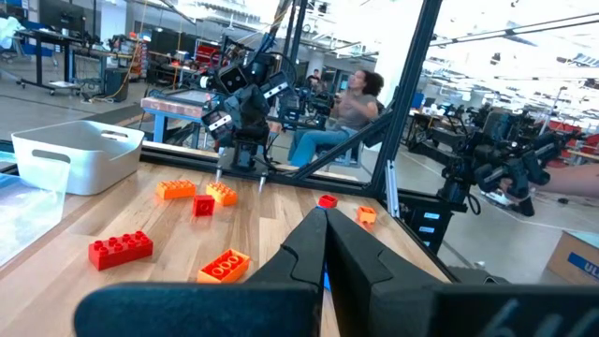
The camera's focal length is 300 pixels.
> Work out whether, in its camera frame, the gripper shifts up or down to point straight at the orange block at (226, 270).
It has to go down to point at the orange block at (226, 270).
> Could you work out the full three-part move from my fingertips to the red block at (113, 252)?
Travel 0.237 m left, 0.159 m down and 0.209 m forward.
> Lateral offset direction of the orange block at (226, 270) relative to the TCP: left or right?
The answer is left.
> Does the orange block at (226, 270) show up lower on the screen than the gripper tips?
Yes.
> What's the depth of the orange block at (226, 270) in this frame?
Roughly 0.373 m.
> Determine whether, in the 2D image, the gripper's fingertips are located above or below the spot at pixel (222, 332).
In the 2D image, the gripper's fingertips are above the spot at pixel (222, 332).
